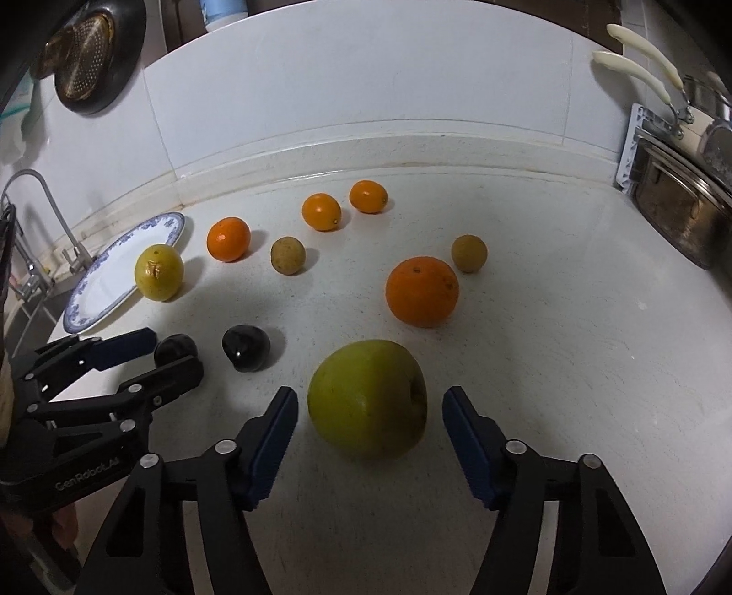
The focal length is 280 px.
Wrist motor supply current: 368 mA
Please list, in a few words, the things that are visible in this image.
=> Assorted fruit, plate, grippers, faucet, metal pot, countertop
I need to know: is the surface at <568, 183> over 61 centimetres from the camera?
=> No.
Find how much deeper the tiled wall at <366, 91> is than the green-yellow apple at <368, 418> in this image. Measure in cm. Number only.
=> 17.3
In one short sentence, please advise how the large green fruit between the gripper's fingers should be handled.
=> Close the fingers evenly around its sides and grip it gently to avoid bruising it.
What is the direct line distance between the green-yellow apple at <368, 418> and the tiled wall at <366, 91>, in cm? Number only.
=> 34.6
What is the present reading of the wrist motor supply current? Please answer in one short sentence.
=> The wrist motor supply current is 368 mA.
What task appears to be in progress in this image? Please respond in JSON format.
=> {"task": "picking up fruit from a countertop with grippers"}
